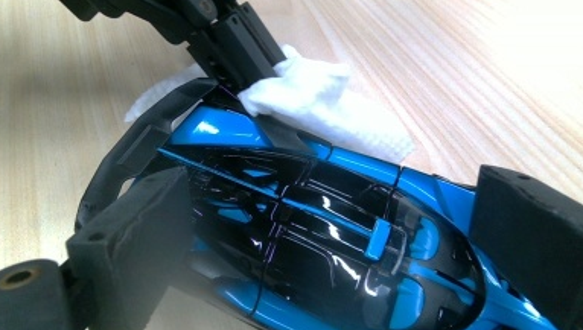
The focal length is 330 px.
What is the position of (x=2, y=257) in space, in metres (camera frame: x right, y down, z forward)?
(-0.110, 0.036, 0.130)

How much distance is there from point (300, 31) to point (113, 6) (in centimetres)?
10.6

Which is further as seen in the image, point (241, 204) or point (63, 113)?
point (63, 113)

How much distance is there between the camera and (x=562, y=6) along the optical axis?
17.9 centimetres

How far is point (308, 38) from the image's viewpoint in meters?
0.18

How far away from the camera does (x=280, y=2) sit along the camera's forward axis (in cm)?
20.0

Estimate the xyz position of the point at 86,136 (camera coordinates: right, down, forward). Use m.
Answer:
(-0.096, -0.014, 0.158)

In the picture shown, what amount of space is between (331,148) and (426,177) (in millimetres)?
33

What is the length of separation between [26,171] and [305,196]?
0.13 meters

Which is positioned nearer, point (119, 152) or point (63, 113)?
point (119, 152)

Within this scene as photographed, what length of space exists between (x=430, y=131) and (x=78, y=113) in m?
0.17

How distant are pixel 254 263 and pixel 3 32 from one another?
228 millimetres

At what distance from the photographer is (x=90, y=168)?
148mm

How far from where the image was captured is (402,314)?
86 mm

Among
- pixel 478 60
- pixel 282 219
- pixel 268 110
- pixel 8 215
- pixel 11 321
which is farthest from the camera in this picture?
pixel 478 60

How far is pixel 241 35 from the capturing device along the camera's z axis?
11.8 cm

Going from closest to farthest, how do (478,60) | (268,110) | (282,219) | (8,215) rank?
(282,219) → (268,110) → (8,215) → (478,60)

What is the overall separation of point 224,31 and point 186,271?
3.14 inches

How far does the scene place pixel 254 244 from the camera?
91mm

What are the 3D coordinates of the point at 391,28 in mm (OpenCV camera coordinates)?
(56, -76, 180)

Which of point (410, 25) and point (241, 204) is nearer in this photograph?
point (241, 204)

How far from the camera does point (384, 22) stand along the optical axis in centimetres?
18.3

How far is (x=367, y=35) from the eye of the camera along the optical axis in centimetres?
17.8
